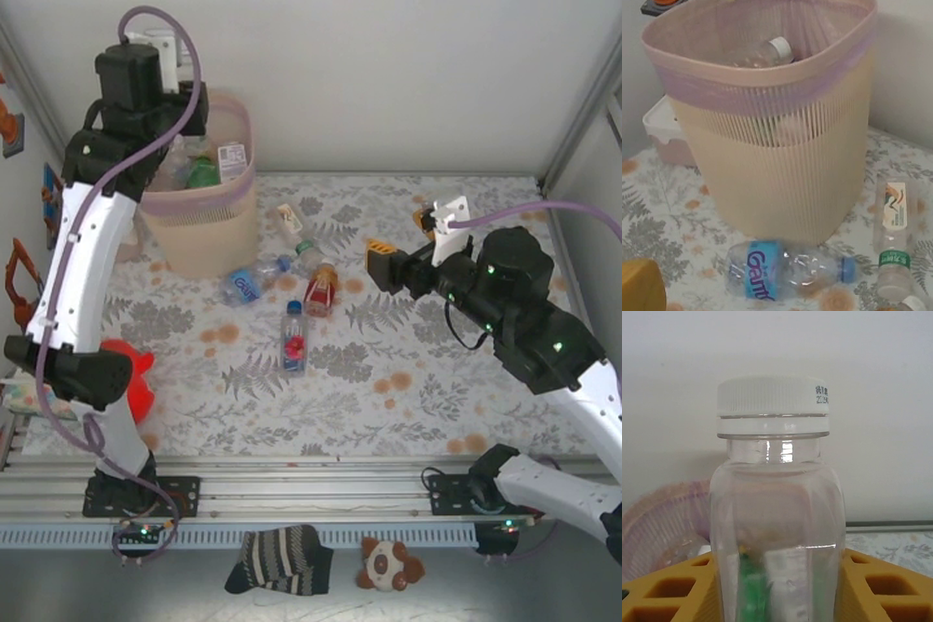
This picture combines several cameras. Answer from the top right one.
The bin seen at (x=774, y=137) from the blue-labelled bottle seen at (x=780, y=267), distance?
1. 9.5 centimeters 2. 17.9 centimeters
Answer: 2. 17.9 centimeters
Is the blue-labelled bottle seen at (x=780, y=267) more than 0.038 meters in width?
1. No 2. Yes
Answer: 2. Yes
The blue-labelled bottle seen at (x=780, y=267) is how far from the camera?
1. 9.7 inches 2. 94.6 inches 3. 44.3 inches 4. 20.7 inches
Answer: 4. 20.7 inches
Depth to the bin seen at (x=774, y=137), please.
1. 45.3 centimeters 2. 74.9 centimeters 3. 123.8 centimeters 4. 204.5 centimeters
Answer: 1. 45.3 centimeters
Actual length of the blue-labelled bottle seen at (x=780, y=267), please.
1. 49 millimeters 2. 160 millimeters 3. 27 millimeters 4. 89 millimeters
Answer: 2. 160 millimeters
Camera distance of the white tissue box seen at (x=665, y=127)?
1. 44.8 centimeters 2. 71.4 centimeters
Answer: 2. 71.4 centimeters
